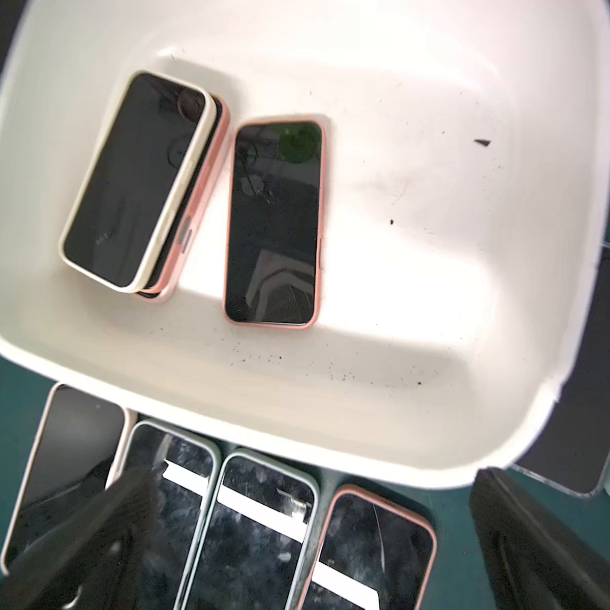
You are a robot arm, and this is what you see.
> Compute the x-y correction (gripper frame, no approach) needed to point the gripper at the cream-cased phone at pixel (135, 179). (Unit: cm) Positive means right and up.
[-12.7, 4.8]
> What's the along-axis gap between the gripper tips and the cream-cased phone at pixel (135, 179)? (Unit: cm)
19.9
